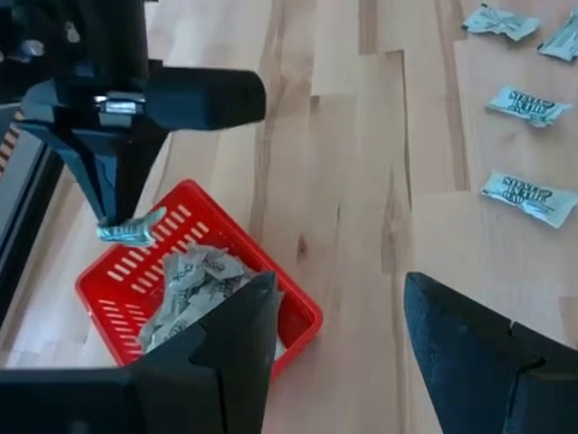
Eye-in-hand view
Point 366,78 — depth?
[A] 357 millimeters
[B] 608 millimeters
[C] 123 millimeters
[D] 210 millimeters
[A] 357 millimeters
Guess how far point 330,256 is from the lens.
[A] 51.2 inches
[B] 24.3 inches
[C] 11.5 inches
[C] 11.5 inches
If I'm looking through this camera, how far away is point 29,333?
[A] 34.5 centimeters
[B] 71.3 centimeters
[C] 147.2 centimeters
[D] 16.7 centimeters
[A] 34.5 centimeters
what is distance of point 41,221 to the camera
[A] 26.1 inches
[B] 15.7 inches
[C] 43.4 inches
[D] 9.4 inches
[B] 15.7 inches
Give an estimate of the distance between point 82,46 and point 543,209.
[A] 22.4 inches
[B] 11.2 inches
[B] 11.2 inches
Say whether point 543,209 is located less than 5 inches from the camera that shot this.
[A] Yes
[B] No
[B] No
